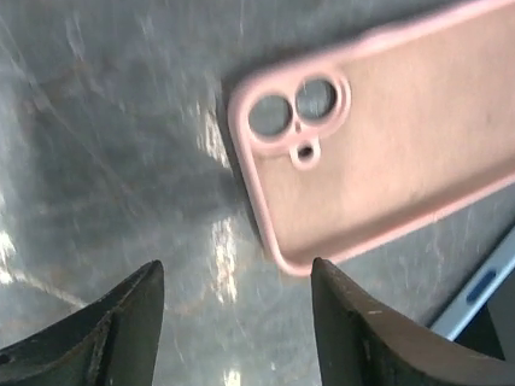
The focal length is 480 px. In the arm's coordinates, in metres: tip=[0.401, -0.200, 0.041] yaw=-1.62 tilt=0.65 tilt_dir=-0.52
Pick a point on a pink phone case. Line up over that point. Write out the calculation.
Pink phone case: at (461, 99)
Where the gripper would land: (212, 241)
Gap right in the picture ≈ 0.101 m
Gap up in the picture ≈ 0.049 m
Picture right, in the arm's axes = (cos(yaw), sin(yaw)) = (cos(-1.62), sin(-1.62)) = (-0.049, -0.999)
Picture up, in the arm's axes = (-sin(yaw), cos(yaw)) = (0.999, -0.049)
Move = gap right × picture right + gap up × picture up = 0.101 × (-0.049, -0.999) + 0.049 × (0.999, -0.049) = (0.044, -0.103) m
Goal = tip + move = (0.401, -0.200) + (0.044, -0.103) = (0.445, -0.303) m
Distance to move = √(0.044² + (-0.103)²) = 0.112 m
Lined up already (within 0.02 m)? 0.112 ≥ 0.02, so no
